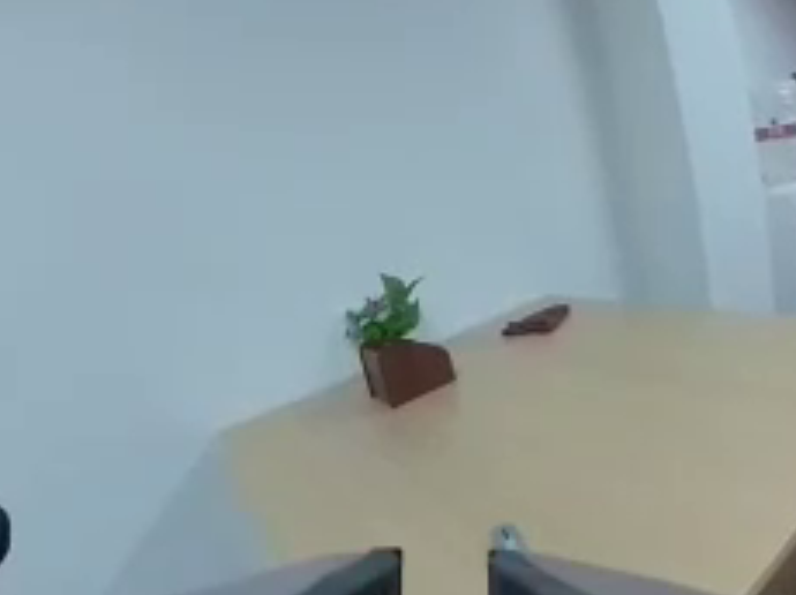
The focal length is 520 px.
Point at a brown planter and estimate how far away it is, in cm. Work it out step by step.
Position in the image: (403, 375)
Endpoints: (370, 381), (450, 361)
Apparent span = √((450 − 370)² + (381 − 361)²) = 82 px
Physical span ≈ 16.1 cm
Distance from the camera = focal length × physical span ÷ apparent span = 520 × 16.1 ÷ 82 = 102.1 cm
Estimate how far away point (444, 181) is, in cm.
128.9
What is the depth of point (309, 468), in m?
0.810
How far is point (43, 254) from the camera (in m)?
0.844
